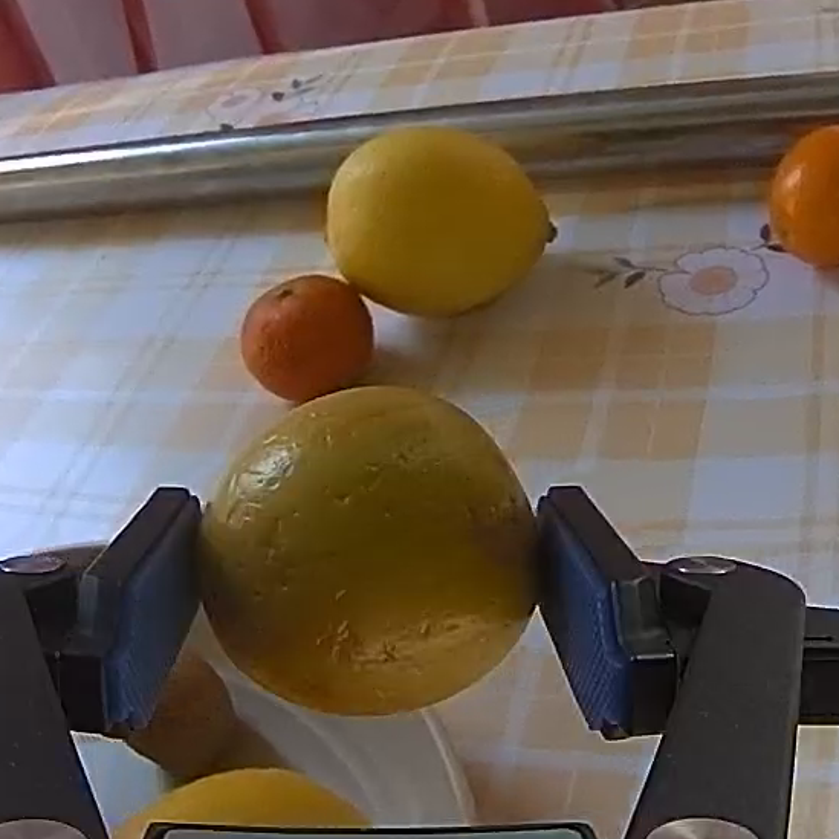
Which way along the image's horizontal axis does the yellow-green fruit near 366,540 need to go to meet the small orange near 833,188? Select left or right.
(A) left
(B) right
=> B
If a person carried the small orange near 833,188 to the yellow-green fruit near 366,540, would they be moving it farther from the camera or closer to the camera?
(A) farther
(B) closer
=> B
For the yellow-green fruit near 366,540 to reach the small orange near 833,188, which vertical direction in the image does it need to move?
(A) down
(B) up
=> B
Estimate the width of the yellow-green fruit near 366,540: is it above 0.7 inches?
(A) Yes
(B) No
=> A
